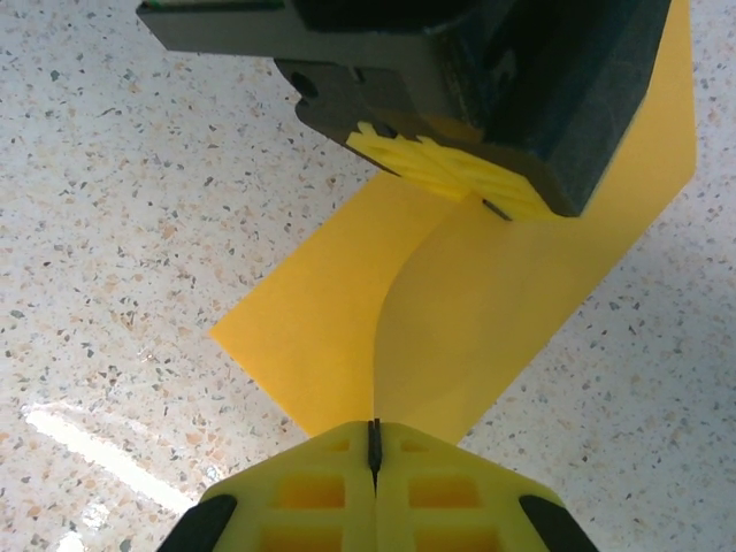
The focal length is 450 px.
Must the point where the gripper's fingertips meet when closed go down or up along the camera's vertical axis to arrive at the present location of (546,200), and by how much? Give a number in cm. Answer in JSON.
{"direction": "up", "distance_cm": 4.9}

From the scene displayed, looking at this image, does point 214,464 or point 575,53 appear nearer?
point 575,53

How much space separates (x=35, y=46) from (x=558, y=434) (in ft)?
0.830

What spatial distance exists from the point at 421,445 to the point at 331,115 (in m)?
0.062

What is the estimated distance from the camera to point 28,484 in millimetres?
152

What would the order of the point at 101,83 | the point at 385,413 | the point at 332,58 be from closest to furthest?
1. the point at 332,58
2. the point at 385,413
3. the point at 101,83

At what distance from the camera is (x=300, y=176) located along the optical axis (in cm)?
17.7

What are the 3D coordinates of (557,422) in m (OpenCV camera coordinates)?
(0.072, 0.055, 0.173)

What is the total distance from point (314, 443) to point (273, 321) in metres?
0.093

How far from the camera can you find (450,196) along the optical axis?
116 millimetres

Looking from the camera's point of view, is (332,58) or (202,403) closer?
(332,58)

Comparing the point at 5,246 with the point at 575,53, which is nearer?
the point at 575,53

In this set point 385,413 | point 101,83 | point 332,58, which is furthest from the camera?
point 101,83

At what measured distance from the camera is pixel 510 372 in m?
0.172

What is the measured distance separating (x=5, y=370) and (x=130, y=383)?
0.043 m

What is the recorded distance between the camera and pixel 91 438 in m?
0.156

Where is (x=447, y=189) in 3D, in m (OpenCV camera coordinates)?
(0.019, -0.022, 0.108)

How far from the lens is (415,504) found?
0.070 metres

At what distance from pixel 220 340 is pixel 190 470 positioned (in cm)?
4.6

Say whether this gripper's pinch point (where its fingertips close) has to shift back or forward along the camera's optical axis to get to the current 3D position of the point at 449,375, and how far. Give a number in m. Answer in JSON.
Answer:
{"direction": "forward", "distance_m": 0.067}

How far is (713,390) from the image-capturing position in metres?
0.181

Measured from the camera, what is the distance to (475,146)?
0.068 metres

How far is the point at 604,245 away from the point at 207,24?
164 mm

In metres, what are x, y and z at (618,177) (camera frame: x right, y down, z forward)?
(0.098, -0.041, 0.176)

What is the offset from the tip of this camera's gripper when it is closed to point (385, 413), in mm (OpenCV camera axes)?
(4, 11, 61)

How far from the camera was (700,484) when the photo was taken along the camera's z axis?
0.175 metres

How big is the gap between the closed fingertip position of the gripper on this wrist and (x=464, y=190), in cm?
6.0
